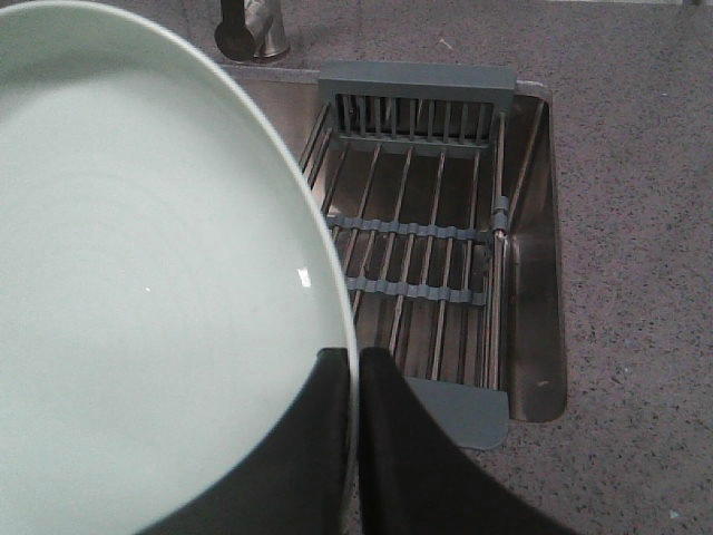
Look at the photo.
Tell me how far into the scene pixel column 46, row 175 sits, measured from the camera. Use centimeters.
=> Roughly 16.9 cm from the viewpoint.
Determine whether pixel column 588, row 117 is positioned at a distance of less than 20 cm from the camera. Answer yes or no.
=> No.
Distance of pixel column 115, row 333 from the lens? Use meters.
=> 0.163 m from the camera.
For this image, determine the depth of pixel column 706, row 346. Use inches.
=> It's roughly 12.9 in from the lens.
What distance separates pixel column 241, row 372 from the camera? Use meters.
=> Pixel column 241, row 372 sits about 0.154 m away.
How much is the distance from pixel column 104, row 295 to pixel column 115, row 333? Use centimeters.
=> That's roughly 1.2 cm.
